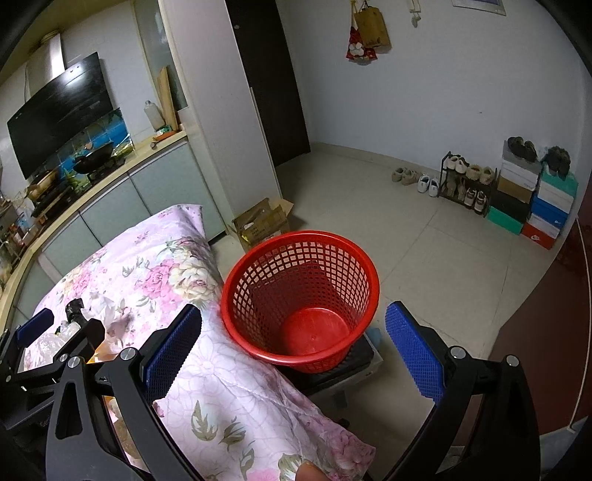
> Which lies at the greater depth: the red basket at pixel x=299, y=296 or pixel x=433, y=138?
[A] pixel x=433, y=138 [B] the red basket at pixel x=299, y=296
[A] pixel x=433, y=138
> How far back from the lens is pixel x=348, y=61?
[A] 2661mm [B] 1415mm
[B] 1415mm
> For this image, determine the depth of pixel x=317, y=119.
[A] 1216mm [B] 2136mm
[B] 2136mm
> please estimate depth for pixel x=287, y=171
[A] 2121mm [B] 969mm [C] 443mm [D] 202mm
[A] 2121mm
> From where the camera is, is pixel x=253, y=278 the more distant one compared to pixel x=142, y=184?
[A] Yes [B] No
[B] No
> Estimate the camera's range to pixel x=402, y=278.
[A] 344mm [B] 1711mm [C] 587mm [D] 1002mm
[D] 1002mm
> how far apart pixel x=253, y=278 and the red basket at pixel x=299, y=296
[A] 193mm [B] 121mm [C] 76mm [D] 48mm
[B] 121mm
